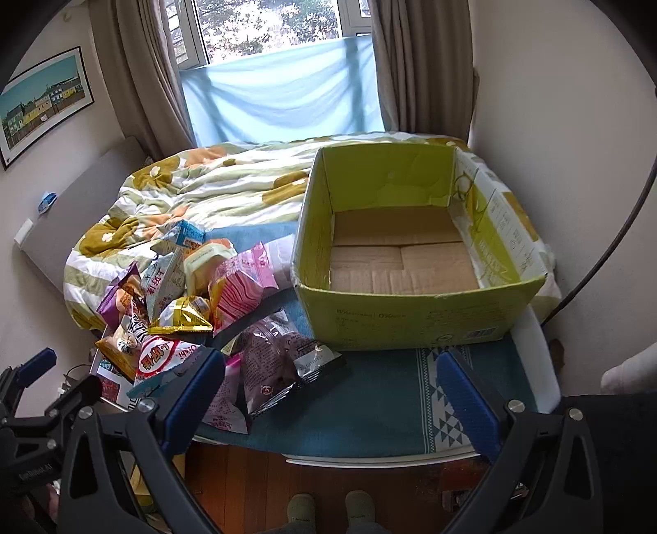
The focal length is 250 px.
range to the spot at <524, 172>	76 cm
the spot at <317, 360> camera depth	26 cm
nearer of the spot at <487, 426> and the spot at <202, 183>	The spot at <487, 426>
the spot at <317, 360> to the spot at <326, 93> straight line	150 cm
